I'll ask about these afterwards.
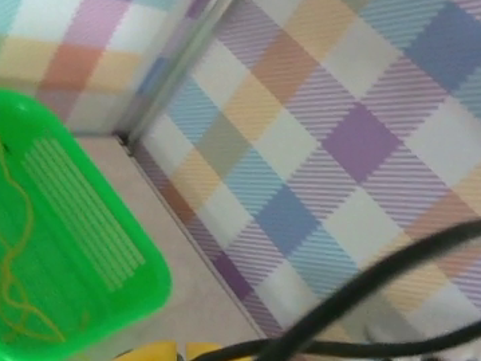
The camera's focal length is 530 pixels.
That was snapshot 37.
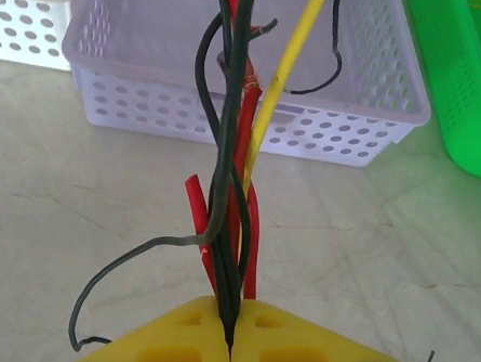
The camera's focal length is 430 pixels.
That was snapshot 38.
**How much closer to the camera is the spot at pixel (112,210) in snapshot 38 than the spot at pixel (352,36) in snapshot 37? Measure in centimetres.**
49.3

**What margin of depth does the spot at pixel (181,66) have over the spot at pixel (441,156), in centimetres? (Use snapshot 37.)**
19.4

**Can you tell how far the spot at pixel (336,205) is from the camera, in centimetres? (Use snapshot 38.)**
34.5

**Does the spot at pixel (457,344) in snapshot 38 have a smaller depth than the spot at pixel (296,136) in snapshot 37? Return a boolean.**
True

